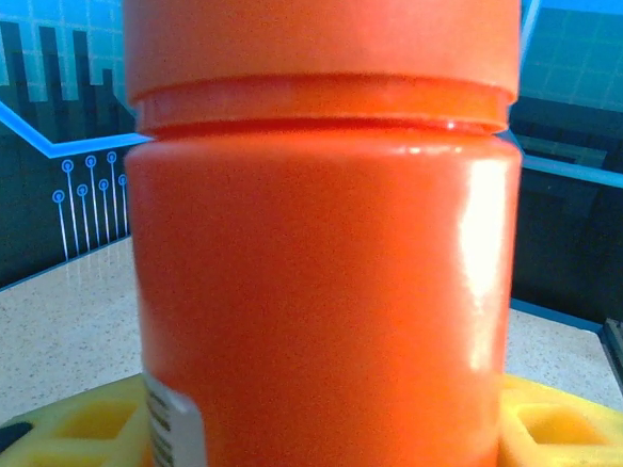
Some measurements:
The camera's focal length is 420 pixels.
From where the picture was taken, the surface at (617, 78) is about 52 centimetres away.
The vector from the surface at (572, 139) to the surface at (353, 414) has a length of 64 centimetres.
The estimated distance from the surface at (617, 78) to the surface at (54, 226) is 77 centimetres.
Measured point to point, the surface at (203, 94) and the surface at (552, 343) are 61 centimetres apart.
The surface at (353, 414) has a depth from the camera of 5 centimetres.
